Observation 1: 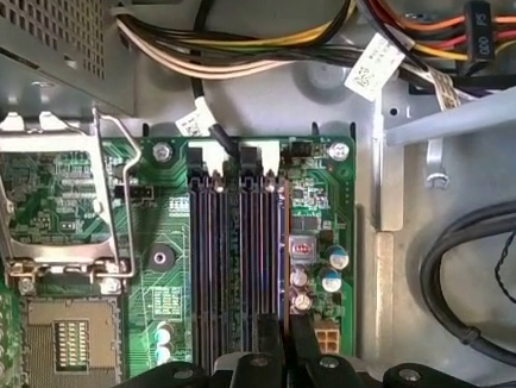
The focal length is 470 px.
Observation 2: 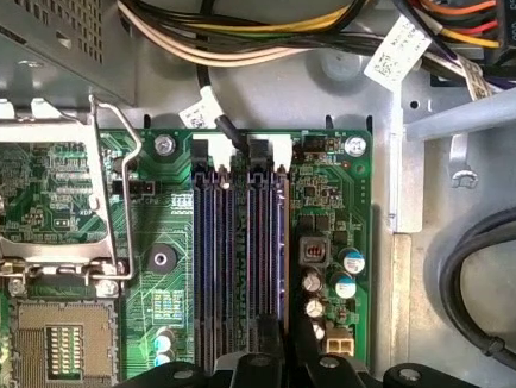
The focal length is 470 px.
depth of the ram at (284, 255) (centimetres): 16
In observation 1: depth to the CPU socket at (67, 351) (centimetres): 19
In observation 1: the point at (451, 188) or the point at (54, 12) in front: point at (54, 12)
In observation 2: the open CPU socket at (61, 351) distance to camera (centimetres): 18
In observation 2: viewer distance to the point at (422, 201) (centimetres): 18
